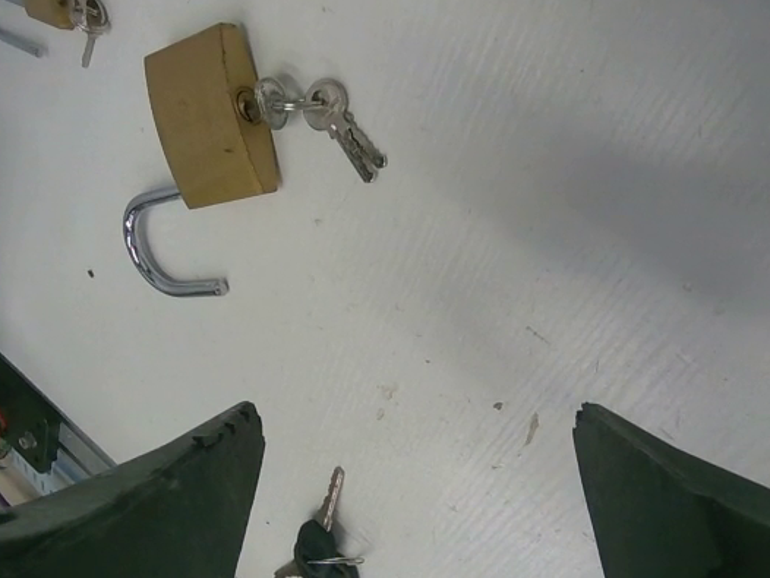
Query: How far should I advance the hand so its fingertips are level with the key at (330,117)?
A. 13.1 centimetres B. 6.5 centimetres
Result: A. 13.1 centimetres
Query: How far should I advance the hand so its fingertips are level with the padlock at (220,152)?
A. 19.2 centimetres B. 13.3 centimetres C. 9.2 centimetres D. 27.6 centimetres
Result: B. 13.3 centimetres
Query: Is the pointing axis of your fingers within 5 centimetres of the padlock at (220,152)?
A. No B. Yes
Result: A. No
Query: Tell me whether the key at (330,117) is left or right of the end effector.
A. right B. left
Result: B. left
